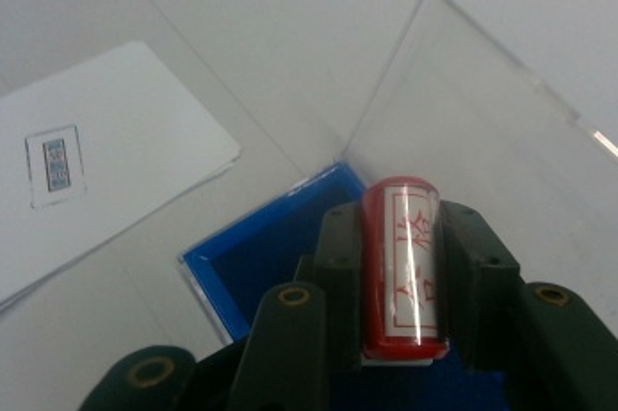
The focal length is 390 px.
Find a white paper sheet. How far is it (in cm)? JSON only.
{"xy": [75, 189], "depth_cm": 18.4}
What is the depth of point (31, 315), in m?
0.160
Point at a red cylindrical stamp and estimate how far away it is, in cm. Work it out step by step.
Location: (403, 305)
Edges: (401, 176), (406, 360)
Size in the image = √((406 − 401)² + (360 − 176)²) = 184 px
Real size ≈ 4.4 cm
Distance from the camera = focal length × real size ÷ size in the image = 390 × 4.4 ÷ 184 = 9.3 cm
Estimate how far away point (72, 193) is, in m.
0.183
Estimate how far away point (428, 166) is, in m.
0.206
